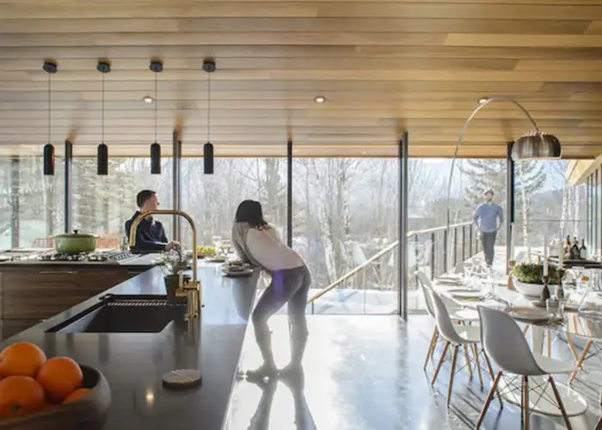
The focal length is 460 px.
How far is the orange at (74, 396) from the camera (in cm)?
89.6
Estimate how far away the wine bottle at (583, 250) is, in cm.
569.3
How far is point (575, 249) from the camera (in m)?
5.699
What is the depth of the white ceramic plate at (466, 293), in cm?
355.1
